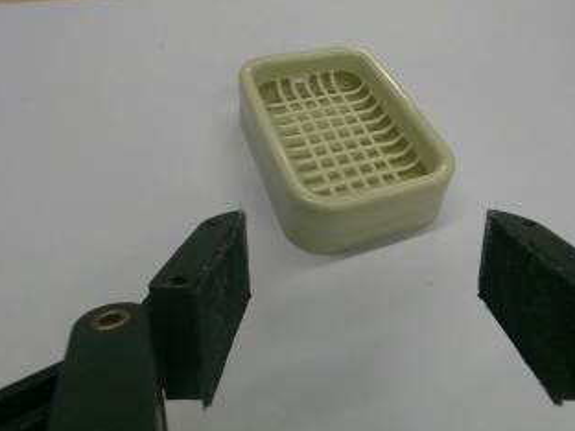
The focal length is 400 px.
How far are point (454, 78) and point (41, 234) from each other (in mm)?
276

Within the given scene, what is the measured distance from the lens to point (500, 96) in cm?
27.2

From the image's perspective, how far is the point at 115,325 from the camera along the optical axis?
0.223 ft

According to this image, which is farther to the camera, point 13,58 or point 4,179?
point 13,58

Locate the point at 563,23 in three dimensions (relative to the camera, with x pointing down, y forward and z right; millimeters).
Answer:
(-180, 348, 256)

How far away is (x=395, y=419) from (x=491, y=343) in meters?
0.054

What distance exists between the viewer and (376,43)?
0.311m

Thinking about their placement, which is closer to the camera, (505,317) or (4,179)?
(505,317)

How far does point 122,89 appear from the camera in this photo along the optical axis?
0.865 ft

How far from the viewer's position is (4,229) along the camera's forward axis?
0.195 meters

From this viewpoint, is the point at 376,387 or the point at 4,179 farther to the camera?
the point at 4,179

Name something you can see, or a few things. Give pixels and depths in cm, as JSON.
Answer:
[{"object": "dish", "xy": [343, 157], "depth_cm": 21.0}]

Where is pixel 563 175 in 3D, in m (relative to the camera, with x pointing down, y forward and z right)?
(-0.024, 0.223, 0.164)

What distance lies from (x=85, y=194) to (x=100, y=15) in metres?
0.189

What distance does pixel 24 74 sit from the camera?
0.271 meters

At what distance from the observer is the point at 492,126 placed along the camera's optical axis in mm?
251

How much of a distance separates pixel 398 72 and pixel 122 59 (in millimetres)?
195

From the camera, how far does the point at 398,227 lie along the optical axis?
0.191 m
